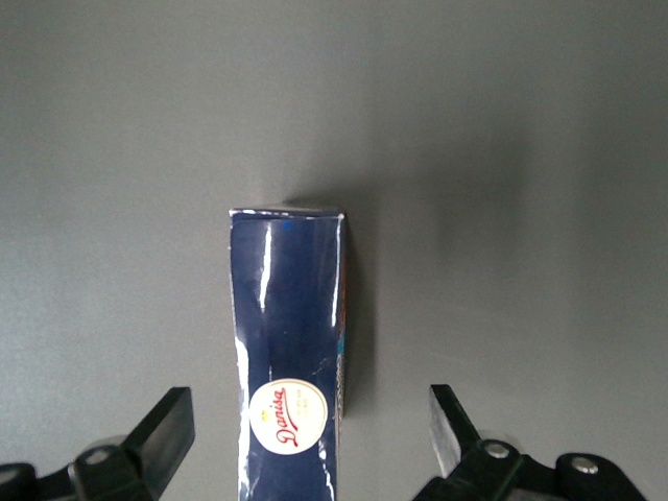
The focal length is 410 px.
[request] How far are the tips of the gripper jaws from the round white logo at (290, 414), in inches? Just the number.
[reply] 0.6
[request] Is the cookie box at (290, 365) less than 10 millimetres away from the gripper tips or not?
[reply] no
